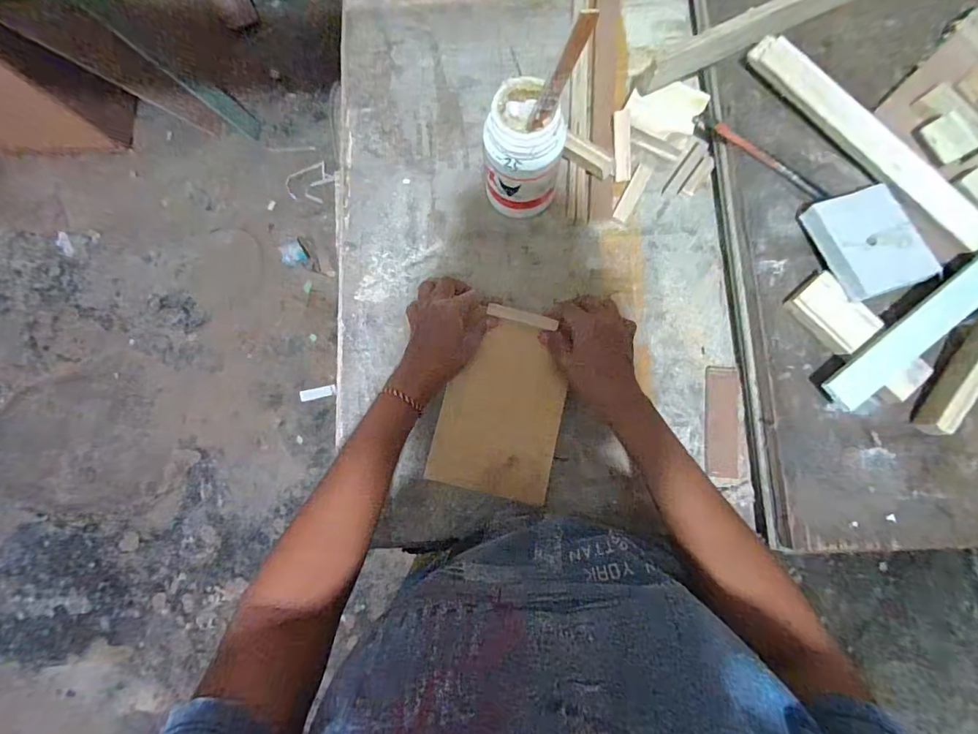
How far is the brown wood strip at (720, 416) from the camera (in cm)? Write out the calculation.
Endpoints: (722, 366), (720, 480)
Real span ≈ 11.8 cm
Span in pixels = sqrt((722 - 720)^2 + (480 - 366)^2) = 114 px
Focal length ≈ 450 px
Distance = focal length * real span / span in pixels = 450 * 11.8 / 114 = 46.6 cm
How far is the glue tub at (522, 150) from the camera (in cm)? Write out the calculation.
Endpoints: (524, 76), (524, 218)
Real span ≈ 14.5 cm
Span in pixels = 218 - 76 = 142 px
Distance = focal length * real span / span in pixels = 450 * 14.5 / 142 = 46.0 cm
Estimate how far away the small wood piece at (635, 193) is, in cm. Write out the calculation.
Endpoints: (647, 165), (617, 222)
Real span ≈ 7.3 cm
Span in pixels = sqrt((647 - 617)^2 + (222 - 165)^2) = 64 px
Distance = focal length * real span / span in pixels = 450 * 7.3 / 64 = 51.3 cm
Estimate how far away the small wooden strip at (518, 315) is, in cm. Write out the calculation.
Endpoints: (487, 308), (558, 327)
Real span ≈ 7.6 cm
Span in pixels = sqrt((558 - 487)^2 + (327 - 308)^2) = 73 px
Distance = focal length * real span / span in pixels = 450 * 7.6 / 73 = 46.8 cm
